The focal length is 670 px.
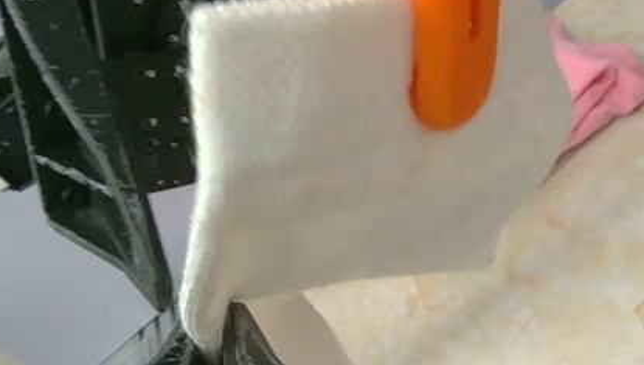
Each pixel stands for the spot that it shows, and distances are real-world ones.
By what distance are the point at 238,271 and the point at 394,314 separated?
54.7 cm

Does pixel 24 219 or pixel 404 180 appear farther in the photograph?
pixel 24 219

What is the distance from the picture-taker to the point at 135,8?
0.23m

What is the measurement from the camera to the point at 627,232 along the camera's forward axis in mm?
566

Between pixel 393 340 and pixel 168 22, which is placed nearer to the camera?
pixel 168 22

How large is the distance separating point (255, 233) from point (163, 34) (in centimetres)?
13.3

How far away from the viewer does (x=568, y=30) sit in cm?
76.7

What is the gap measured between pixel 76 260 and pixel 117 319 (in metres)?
0.11

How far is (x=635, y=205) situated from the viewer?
1.892ft

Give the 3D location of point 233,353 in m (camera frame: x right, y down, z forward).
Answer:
(-0.015, 0.028, 0.108)

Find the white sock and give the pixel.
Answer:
(354, 142)

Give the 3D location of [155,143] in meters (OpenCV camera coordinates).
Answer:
(-0.060, -0.014, 0.236)

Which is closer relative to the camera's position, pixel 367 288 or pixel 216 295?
pixel 216 295

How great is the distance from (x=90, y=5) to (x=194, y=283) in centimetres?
13.6

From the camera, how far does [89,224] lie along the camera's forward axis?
8.29 inches

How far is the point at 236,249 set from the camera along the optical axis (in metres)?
0.12

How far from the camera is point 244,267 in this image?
12.9cm

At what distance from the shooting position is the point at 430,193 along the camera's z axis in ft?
0.47
